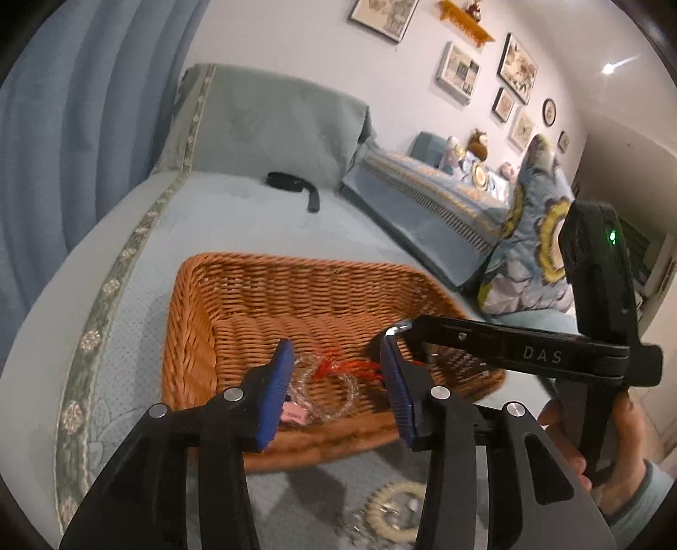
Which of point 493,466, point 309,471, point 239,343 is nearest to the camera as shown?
point 493,466

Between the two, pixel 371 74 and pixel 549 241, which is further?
pixel 371 74

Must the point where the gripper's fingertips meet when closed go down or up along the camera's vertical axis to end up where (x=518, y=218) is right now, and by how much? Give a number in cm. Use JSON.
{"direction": "up", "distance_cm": 15.5}

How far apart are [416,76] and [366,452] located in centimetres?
156.1

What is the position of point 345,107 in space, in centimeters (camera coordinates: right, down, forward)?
(3.0, -73.2, 92.9)

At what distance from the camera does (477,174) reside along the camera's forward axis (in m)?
1.175

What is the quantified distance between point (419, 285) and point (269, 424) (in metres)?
0.287

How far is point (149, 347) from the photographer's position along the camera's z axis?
0.187 metres

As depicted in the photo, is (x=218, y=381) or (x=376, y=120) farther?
(x=376, y=120)

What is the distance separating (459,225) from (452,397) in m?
0.585

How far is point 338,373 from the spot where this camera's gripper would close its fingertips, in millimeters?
85

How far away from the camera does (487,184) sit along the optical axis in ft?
4.033

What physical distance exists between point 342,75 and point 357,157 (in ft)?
1.481

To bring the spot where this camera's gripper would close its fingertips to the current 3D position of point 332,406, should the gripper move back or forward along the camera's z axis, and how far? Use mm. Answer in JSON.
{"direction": "forward", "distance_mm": 53}

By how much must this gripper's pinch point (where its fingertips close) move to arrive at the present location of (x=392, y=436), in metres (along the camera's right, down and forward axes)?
(0.032, 0.059, 0.002)

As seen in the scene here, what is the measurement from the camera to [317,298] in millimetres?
284

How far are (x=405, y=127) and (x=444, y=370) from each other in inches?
53.61

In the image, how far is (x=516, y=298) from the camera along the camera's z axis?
423 mm

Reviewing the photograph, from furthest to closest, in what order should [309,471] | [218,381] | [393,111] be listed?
[393,111], [218,381], [309,471]

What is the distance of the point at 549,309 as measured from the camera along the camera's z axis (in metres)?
0.449

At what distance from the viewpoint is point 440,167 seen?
3.856 feet

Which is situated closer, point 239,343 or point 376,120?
point 239,343

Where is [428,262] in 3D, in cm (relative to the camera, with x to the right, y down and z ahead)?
(21.9, -4.3, 60.6)

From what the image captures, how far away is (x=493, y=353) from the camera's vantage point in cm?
11.6

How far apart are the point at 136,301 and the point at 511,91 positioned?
7.497 ft

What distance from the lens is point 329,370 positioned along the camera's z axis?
0.204 metres

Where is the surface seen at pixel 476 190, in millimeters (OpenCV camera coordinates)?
(407, -265, 659)
